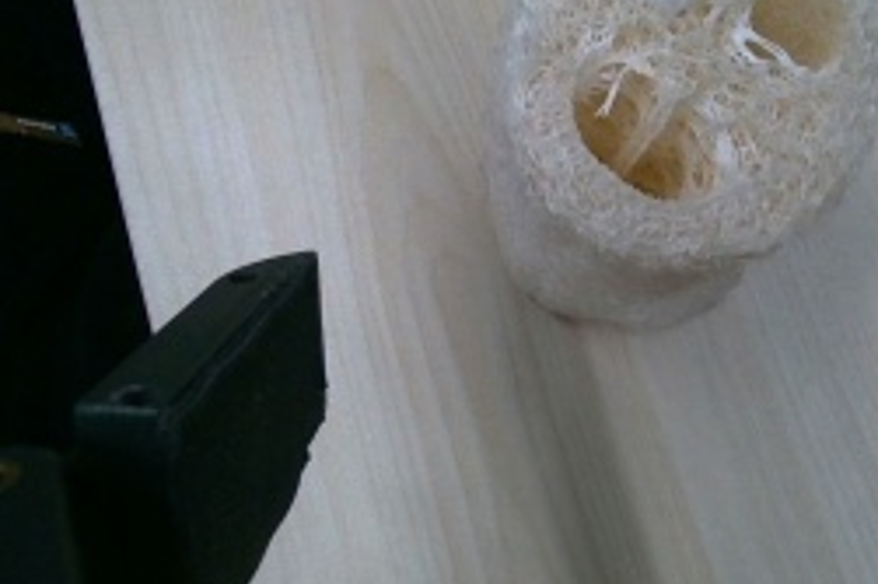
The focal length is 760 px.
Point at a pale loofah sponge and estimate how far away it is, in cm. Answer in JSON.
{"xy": [687, 106], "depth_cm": 11.3}
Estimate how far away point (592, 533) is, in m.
0.173
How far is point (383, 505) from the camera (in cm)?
17.3
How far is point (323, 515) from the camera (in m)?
0.173
